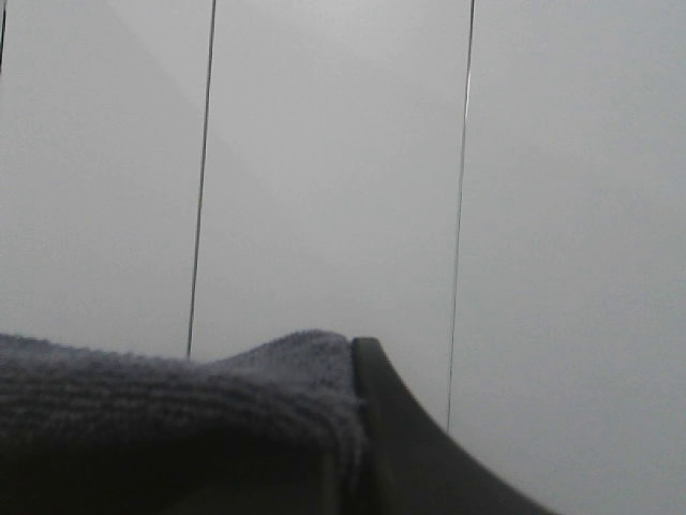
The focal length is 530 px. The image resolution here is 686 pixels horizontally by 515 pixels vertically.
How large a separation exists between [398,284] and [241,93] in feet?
1.091

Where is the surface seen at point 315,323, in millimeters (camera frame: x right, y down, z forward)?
(-37, 116, 728)

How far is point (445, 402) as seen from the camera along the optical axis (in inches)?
28.08

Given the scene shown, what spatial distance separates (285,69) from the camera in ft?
2.364

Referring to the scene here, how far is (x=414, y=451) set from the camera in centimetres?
7.4

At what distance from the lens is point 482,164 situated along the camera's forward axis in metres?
0.706

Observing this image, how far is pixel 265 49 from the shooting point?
0.721 metres

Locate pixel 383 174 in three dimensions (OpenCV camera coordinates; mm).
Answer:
(53, -86, 715)

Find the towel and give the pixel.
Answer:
(161, 417)

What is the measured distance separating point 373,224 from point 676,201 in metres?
0.383

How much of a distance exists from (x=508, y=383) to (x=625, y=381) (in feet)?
0.472

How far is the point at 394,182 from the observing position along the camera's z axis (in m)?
0.714

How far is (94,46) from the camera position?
731 millimetres

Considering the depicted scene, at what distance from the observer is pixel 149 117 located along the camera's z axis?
0.733 meters

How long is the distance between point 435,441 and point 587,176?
2.279ft
